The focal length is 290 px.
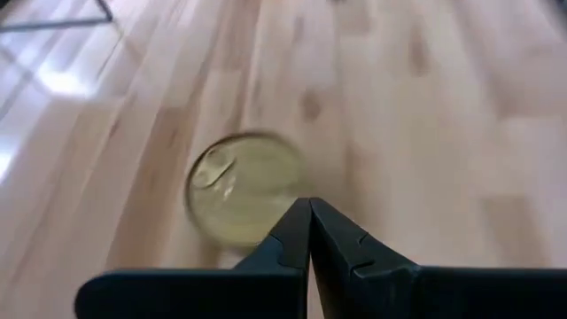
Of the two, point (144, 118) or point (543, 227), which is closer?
point (543, 227)

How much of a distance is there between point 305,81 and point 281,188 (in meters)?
0.119

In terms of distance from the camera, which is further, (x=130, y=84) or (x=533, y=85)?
(x=130, y=84)

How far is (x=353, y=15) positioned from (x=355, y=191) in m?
0.227

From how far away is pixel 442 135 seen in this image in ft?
0.775

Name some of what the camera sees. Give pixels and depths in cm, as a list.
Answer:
- tin [244,185]: 23.2 cm

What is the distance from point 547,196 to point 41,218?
39.2 cm

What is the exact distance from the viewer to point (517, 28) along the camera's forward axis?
290 mm

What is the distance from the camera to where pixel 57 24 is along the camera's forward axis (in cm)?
39.9

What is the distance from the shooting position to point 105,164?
0.260m

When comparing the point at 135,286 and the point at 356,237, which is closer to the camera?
the point at 135,286

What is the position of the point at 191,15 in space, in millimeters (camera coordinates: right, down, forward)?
(-122, -191, 372)

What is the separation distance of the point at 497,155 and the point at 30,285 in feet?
1.199

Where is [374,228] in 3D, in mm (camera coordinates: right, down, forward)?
(63, 47, 203)

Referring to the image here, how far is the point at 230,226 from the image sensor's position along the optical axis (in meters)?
0.216

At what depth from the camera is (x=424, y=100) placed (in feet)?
0.841

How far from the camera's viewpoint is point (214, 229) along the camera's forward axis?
0.215m

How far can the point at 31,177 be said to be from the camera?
10.29 inches
